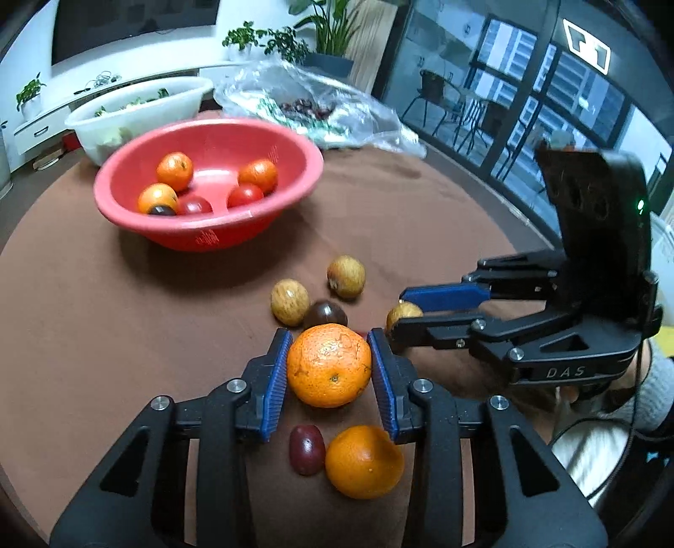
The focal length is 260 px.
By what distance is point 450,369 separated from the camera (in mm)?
159

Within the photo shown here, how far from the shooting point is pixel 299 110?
1.138ft

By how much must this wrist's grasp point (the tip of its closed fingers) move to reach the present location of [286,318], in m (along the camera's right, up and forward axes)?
(-0.025, 0.007, 0.021)

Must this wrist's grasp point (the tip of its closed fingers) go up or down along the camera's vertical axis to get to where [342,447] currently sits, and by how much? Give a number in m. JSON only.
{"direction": "down", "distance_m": 0.043}

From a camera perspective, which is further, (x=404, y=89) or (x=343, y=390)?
(x=404, y=89)

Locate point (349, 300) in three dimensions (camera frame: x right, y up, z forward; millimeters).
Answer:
(14, -21, 183)

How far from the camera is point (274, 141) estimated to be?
0.769ft

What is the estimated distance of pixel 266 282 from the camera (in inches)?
6.97

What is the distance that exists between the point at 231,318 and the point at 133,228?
0.08 m

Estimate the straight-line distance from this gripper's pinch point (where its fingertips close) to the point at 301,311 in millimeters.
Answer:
29

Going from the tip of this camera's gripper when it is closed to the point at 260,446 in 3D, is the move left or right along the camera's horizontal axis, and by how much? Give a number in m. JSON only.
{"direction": "left", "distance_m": 0.035}

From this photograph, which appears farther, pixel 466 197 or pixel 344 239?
pixel 466 197

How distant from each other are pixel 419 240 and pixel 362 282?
10.6 centimetres

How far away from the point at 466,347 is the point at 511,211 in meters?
2.10

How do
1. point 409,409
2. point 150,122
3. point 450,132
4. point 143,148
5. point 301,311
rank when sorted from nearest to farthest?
1. point 409,409
2. point 301,311
3. point 143,148
4. point 150,122
5. point 450,132

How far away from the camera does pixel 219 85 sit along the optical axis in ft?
0.91

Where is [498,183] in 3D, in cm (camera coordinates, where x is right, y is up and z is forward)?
(141.3, 73.1, 175.5)

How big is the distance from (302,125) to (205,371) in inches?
11.54

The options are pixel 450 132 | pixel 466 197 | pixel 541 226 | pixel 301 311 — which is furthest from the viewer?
pixel 450 132

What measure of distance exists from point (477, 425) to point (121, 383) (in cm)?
17.1

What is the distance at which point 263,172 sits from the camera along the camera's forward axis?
0.707ft

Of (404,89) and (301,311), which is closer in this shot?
(301,311)

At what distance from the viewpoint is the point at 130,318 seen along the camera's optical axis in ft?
0.43

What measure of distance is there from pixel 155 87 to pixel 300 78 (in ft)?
0.85

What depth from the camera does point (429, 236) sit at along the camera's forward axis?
257 mm

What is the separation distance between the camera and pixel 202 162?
239 millimetres

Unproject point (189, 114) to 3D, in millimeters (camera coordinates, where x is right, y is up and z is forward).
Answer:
(-180, 201, 254)
